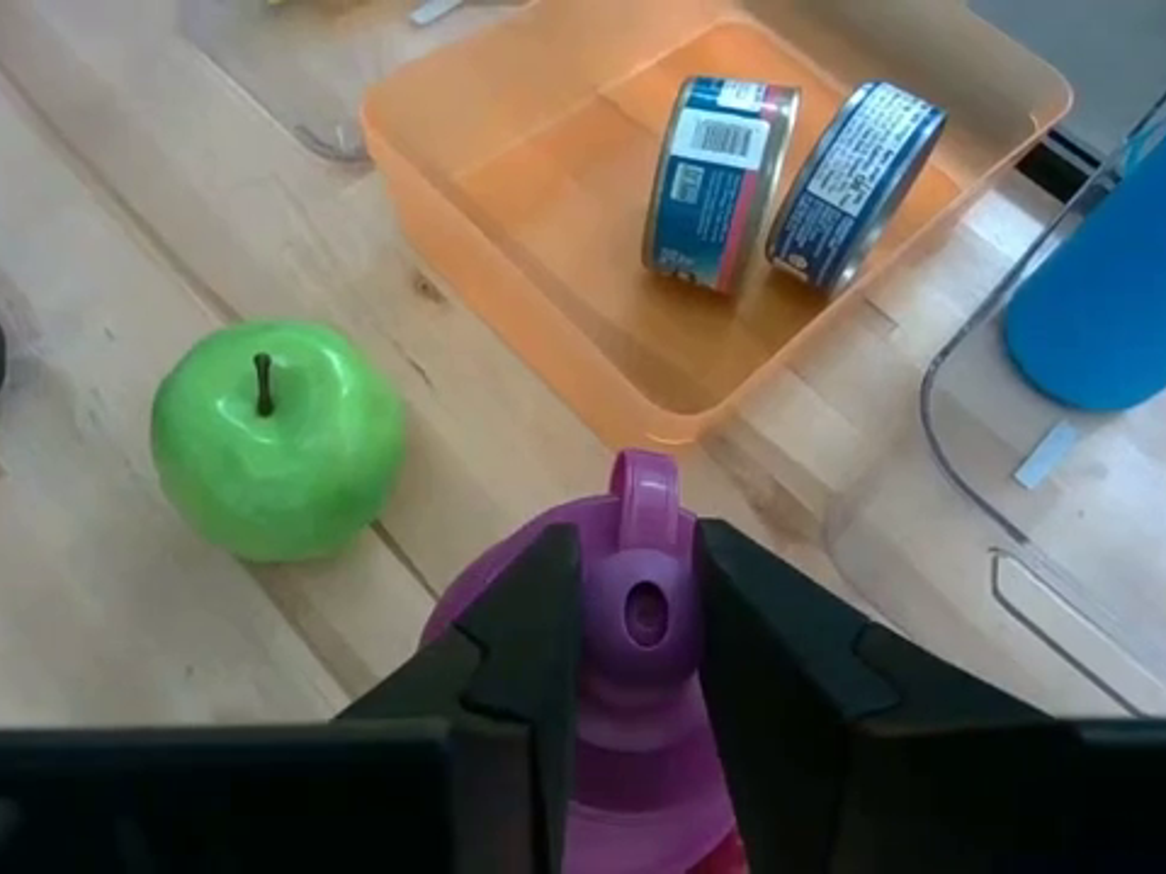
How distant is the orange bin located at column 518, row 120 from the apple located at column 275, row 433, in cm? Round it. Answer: Taking depth into account, the apple located at column 275, row 433 and the orange bin located at column 518, row 120 are 21 cm apart.
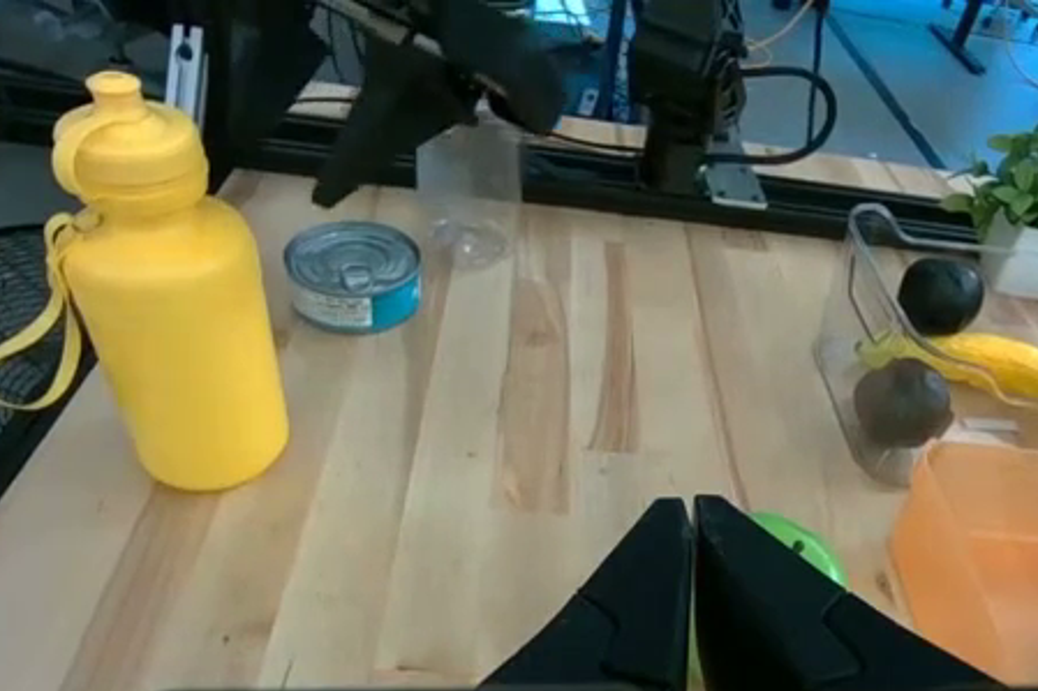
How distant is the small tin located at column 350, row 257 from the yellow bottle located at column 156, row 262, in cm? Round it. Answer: Taking depth into account, the yellow bottle located at column 156, row 262 and the small tin located at column 350, row 257 are 20 cm apart.
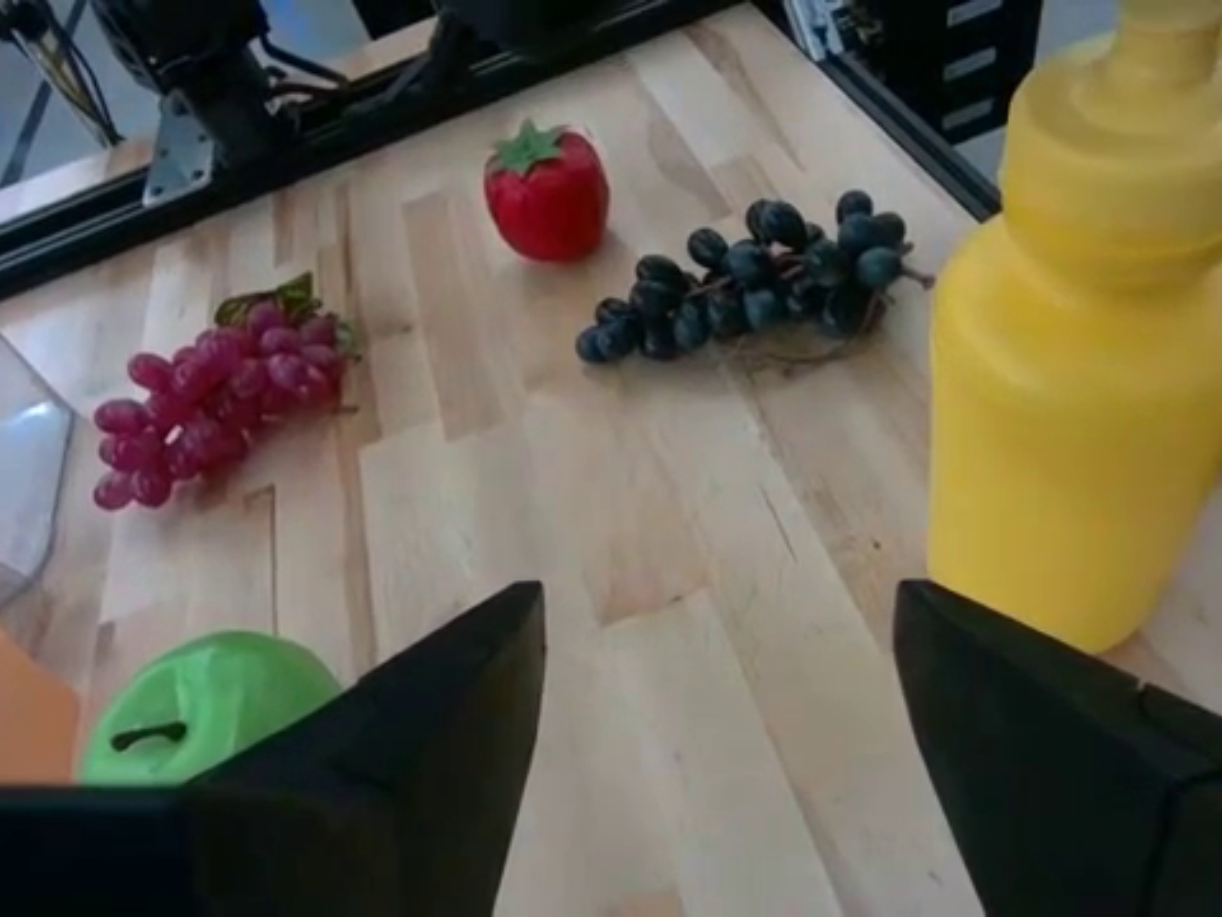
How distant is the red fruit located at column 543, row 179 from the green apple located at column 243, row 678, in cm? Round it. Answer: Taking depth into account, the green apple located at column 243, row 678 and the red fruit located at column 543, row 179 are 27 cm apart.
